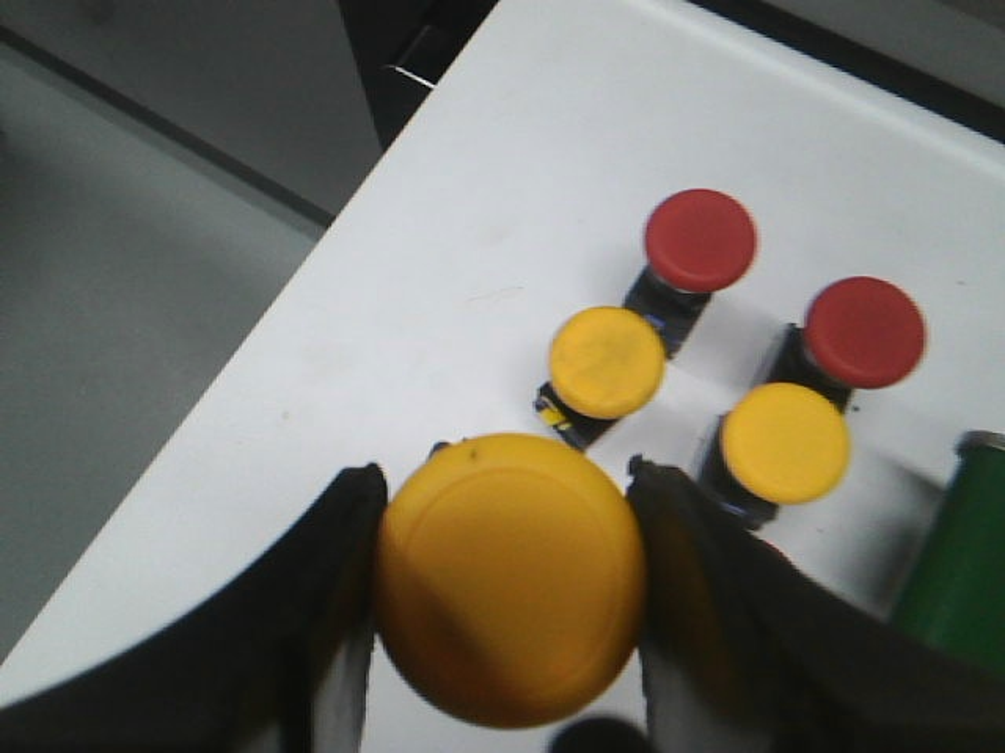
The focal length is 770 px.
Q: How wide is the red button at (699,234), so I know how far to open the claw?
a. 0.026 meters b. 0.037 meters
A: b
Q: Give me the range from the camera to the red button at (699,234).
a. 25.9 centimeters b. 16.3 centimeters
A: a
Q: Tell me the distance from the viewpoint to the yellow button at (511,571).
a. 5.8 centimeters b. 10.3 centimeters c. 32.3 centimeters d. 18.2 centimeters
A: b
